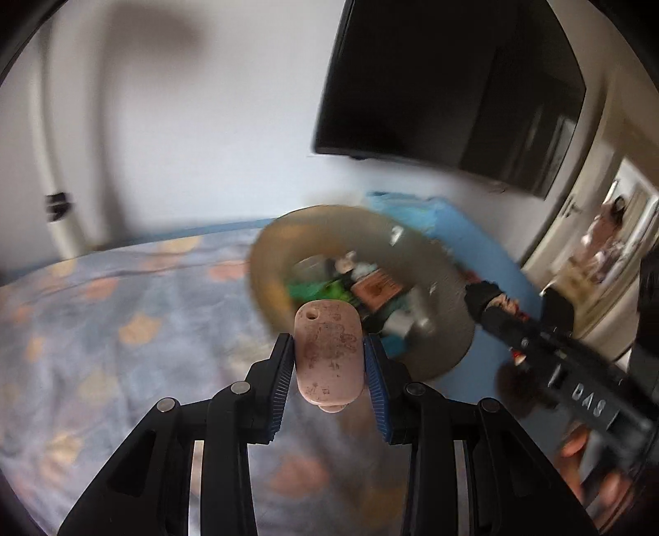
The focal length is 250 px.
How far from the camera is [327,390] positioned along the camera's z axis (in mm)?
107

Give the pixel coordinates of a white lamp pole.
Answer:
(58,198)

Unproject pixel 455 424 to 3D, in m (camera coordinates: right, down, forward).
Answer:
(0.040, 0.046, 0.060)

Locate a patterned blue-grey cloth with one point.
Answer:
(103, 330)

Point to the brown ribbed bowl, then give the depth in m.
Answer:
[280,243], 0.306 m

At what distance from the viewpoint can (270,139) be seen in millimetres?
323

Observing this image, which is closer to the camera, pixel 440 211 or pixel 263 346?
pixel 263 346

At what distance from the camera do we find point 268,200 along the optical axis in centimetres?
39.5

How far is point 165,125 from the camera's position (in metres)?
0.24

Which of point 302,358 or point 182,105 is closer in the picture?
point 302,358

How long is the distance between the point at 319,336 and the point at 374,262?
0.852 ft

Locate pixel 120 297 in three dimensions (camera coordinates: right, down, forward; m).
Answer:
(-0.255, 0.029, 0.235)

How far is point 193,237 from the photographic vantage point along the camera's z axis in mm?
318

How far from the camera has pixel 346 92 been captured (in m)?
0.22

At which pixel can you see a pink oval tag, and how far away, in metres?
(328, 351), 0.113 metres

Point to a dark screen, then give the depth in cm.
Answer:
(445, 87), 24.6 cm

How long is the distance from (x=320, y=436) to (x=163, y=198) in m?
0.37

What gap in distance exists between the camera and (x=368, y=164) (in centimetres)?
42.2

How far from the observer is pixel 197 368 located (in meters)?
0.22

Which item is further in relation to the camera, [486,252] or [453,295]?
[486,252]

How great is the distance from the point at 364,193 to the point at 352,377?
16.41 inches

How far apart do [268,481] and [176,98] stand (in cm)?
42.7
